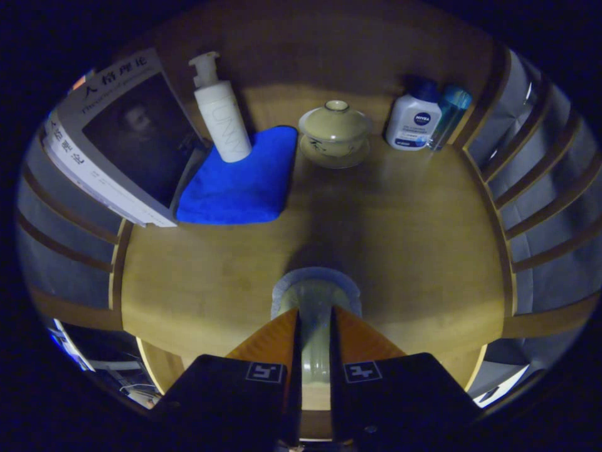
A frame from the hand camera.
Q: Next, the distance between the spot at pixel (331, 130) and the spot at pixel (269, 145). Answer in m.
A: ~0.093 meters
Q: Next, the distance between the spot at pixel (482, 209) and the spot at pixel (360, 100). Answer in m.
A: ~0.231 meters
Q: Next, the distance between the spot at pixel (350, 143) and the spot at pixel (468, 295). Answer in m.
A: ~0.232 meters
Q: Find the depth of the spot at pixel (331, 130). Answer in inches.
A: ~7.1 inches
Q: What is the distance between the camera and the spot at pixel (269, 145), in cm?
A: ~24.1 centimeters
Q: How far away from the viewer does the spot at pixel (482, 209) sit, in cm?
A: ~18.7 centimeters
